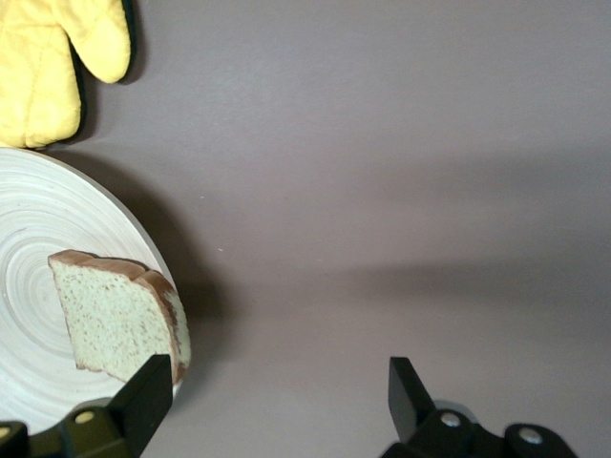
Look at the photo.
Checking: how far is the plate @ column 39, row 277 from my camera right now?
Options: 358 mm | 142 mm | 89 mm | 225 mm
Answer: 358 mm
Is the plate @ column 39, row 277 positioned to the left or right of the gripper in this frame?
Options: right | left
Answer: left
